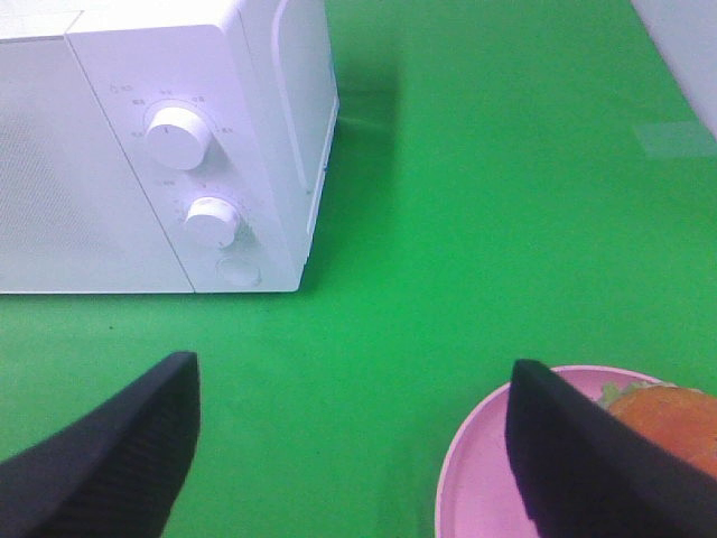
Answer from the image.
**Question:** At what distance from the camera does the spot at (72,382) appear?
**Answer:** That's 45.2 centimetres.

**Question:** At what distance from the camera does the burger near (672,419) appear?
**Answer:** That's 27.4 centimetres.

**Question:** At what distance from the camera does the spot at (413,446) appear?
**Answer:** That's 38.6 centimetres.

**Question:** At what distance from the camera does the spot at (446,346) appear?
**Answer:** That's 43.4 centimetres.

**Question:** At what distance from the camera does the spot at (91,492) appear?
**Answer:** That's 6.9 centimetres.

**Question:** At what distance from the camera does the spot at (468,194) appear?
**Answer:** That's 54.1 centimetres.

